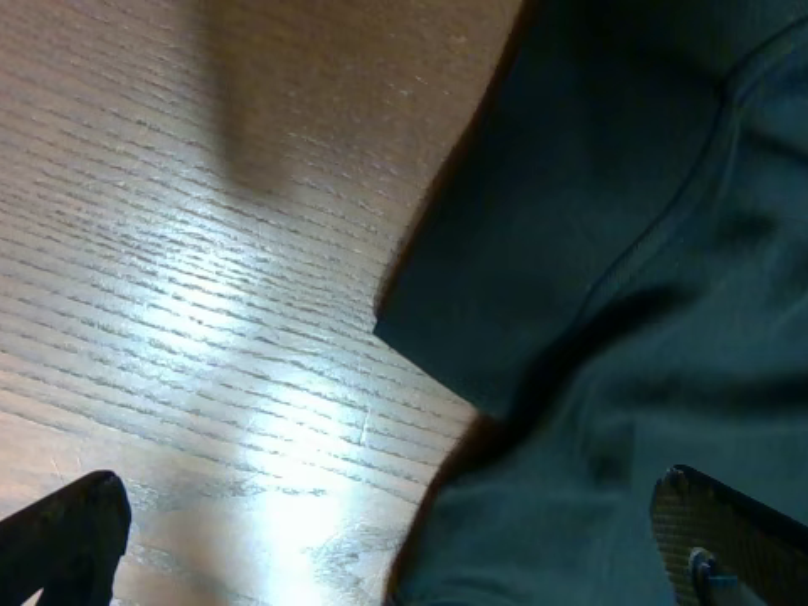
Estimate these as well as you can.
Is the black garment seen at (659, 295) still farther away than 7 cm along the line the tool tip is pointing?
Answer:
Yes.
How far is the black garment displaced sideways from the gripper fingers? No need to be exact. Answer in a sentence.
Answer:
The lateral offset of the black garment from the gripper fingertips is 9 cm to the right.
